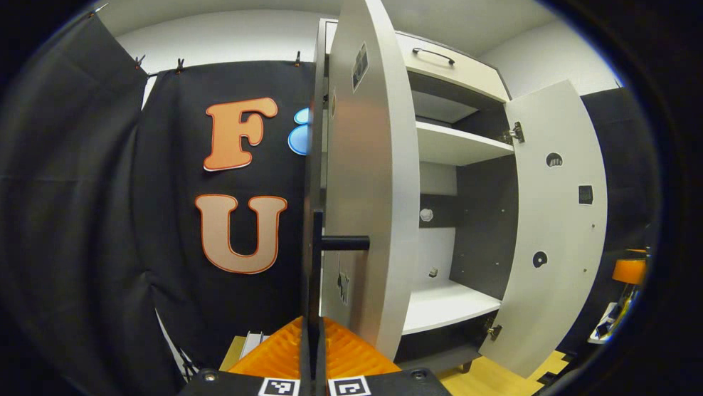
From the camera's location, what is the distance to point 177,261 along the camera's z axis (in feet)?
2.013

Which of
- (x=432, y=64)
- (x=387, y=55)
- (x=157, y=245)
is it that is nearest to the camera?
(x=387, y=55)

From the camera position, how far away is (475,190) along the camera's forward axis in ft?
2.167

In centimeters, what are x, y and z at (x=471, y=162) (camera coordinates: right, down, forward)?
(39.3, -13.3, 66.2)

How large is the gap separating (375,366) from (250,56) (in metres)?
1.122

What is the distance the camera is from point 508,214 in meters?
0.516

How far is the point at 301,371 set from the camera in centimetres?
6.7

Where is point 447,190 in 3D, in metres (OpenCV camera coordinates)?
(0.334, -0.031, 0.744)

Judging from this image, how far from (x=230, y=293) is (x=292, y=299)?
0.750ft

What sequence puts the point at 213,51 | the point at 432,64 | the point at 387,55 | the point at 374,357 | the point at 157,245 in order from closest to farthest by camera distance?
the point at 374,357, the point at 387,55, the point at 432,64, the point at 157,245, the point at 213,51

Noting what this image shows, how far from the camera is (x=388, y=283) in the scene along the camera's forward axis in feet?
0.330

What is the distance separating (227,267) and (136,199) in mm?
448

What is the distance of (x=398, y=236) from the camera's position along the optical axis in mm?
102

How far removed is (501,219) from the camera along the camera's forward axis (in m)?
0.540

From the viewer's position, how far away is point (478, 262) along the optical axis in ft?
2.006

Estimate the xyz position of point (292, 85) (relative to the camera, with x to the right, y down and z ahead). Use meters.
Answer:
(-0.215, -0.519, 0.792)

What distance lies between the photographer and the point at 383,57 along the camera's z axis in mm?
109

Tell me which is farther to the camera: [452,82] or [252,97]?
[252,97]

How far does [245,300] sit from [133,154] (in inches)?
30.03

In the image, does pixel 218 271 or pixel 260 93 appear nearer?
pixel 218 271

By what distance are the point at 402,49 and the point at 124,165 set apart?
94.8cm

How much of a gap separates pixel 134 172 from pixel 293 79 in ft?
2.470

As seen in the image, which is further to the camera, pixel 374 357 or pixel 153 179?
pixel 153 179
